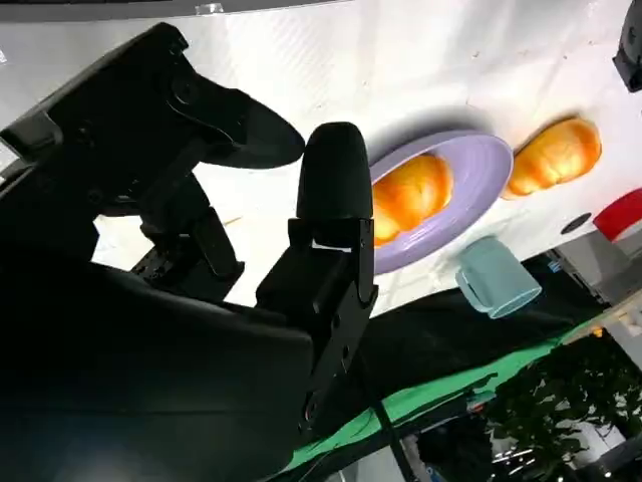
> How far off is the spot at pixel (426, 69) from whoever took this picture?
a: 0.39 m
b: 0.25 m
c: 0.10 m
d: 0.16 m
b
> Estimate how far from the lens the spot at pixel (394, 340) is.
a: 0.95 m
b: 1.61 m
a
> How far is the spot at pixel (463, 255) from me, looking through this camera?
a: 0.55 m
b: 0.33 m
c: 0.20 m
a
> Using depth, how far is the spot at pixel (394, 340) from the spot at pixel (463, 255)?
a: 0.15 m
b: 0.45 m
c: 0.26 m
b
